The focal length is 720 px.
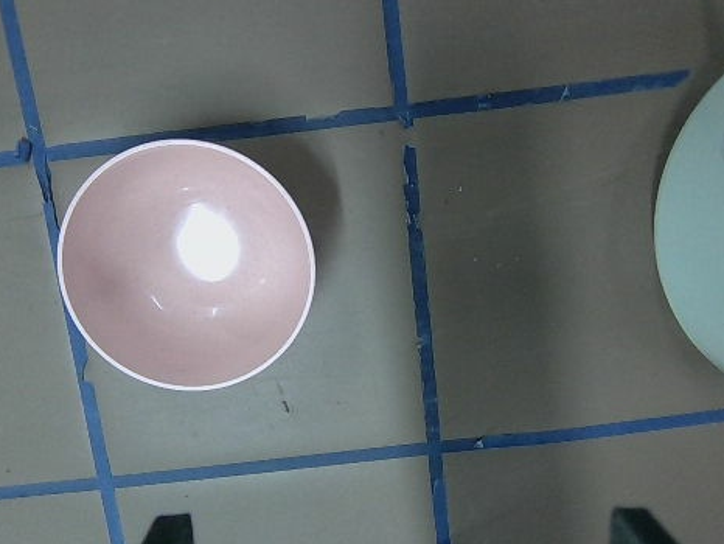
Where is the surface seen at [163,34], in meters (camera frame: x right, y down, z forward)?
(-0.125, -0.149, 0.449)

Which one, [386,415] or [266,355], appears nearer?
[266,355]

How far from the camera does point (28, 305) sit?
1.594 ft

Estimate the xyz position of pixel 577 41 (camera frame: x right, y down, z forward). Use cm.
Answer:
(13.5, -14.5, 45.6)

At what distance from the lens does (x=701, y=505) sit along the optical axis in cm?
52.9

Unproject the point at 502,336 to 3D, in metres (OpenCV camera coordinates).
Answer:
(0.097, 0.044, 0.498)

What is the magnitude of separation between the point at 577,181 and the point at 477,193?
0.07m

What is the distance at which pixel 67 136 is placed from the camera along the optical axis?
0.46 metres

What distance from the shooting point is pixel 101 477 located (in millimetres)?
514

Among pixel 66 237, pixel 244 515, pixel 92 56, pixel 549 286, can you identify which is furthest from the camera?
pixel 244 515

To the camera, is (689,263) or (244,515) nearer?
(689,263)

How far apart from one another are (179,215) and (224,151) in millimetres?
86

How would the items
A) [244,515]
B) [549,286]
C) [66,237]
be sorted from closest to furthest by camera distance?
1. [66,237]
2. [549,286]
3. [244,515]

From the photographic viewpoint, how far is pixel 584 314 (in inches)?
19.52

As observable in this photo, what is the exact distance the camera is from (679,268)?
17.11 inches

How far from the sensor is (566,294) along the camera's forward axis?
19.39 inches

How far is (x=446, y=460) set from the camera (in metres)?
0.52

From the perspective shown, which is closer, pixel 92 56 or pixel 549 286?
pixel 92 56

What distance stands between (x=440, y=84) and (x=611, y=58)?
109 millimetres

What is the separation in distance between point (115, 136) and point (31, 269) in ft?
0.36

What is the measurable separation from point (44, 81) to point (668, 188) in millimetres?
399

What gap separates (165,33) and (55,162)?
0.11 m

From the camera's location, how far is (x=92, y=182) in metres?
0.40
